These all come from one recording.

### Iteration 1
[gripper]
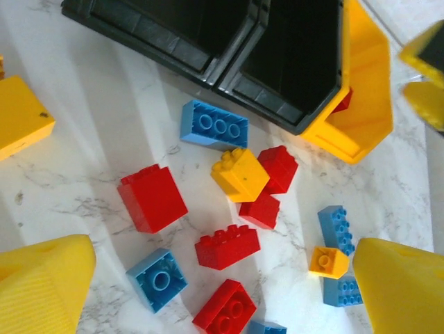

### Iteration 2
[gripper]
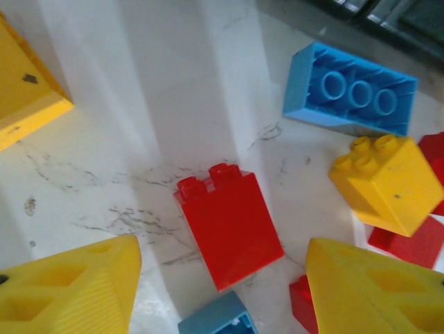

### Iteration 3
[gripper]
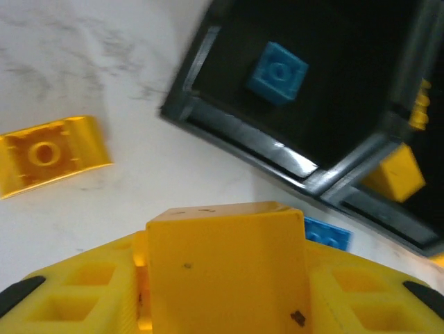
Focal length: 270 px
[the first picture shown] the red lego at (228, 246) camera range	8.8in
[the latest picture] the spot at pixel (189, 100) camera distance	6.2in
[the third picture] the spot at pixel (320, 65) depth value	9.1in
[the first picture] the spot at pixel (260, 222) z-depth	10.6in
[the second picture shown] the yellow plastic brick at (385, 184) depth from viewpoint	5.0in
